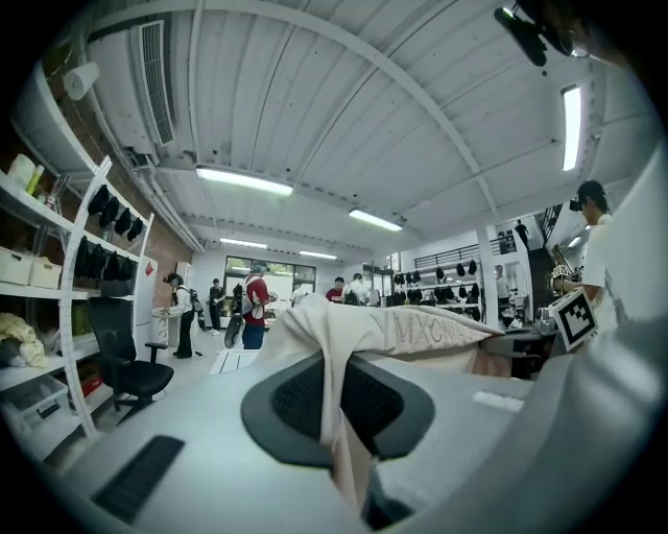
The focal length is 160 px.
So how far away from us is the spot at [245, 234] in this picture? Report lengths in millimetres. 3787 mm
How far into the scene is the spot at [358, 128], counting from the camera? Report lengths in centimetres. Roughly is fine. 141 cm
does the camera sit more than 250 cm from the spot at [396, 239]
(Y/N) Y
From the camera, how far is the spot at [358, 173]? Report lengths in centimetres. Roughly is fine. 213 cm
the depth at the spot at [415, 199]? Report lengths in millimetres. 2632 mm
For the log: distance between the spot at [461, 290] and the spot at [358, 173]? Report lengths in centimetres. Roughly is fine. 291 cm
